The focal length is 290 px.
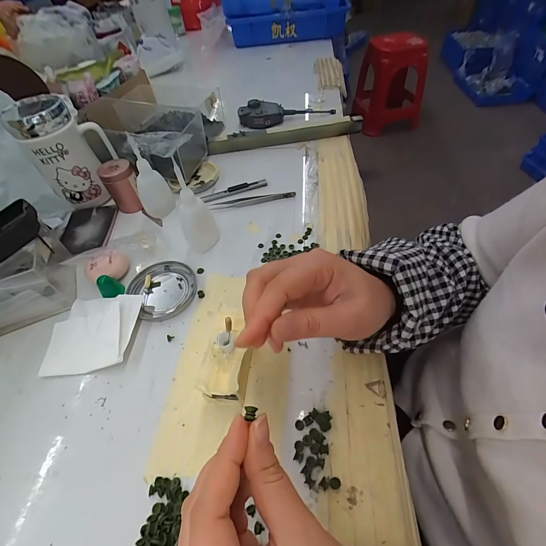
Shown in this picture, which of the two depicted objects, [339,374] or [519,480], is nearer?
[519,480]

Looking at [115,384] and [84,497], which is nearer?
[84,497]

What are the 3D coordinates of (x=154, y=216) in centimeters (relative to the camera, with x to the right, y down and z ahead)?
(-17.3, -8.3, 42.4)

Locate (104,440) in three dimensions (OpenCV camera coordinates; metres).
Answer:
(-0.145, 0.144, 0.249)

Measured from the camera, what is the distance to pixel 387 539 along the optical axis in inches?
7.67

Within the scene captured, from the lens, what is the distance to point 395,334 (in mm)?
229

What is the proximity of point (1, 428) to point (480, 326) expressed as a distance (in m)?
0.440

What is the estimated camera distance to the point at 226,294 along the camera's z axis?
1.093ft

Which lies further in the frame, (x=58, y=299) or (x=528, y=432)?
(x=58, y=299)

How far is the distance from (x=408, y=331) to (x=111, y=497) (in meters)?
0.261

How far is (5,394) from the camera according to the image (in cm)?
27.8

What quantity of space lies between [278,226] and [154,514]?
315 millimetres

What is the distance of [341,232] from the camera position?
1.210ft

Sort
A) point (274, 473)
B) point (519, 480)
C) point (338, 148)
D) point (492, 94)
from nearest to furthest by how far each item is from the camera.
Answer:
point (274, 473)
point (519, 480)
point (338, 148)
point (492, 94)

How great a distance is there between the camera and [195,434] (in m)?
0.246

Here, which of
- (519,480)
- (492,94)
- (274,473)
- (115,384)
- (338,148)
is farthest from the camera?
(492,94)

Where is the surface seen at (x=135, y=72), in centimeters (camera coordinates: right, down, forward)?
(-27.3, -39.9, 57.5)

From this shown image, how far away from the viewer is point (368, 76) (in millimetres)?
1972

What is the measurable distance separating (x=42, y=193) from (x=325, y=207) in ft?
1.331

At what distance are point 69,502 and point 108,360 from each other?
10.8 cm

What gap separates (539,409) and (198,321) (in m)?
0.287

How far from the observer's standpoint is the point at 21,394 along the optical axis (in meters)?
0.276

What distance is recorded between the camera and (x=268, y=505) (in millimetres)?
135
